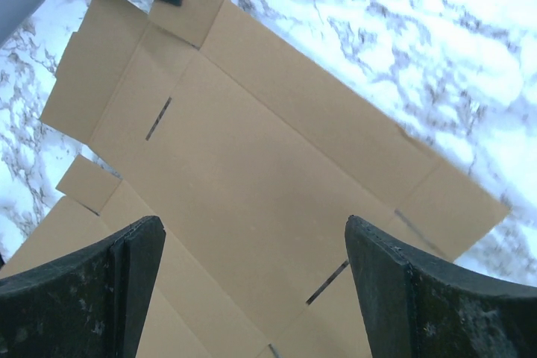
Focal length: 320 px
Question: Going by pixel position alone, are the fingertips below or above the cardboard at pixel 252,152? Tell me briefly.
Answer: In the frame, the fingertips are below the cardboard at pixel 252,152.

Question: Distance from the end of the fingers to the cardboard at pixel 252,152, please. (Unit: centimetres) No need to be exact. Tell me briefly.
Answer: About 19 cm.

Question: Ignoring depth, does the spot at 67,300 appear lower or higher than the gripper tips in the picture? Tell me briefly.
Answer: The spot at 67,300 is lower in the picture.

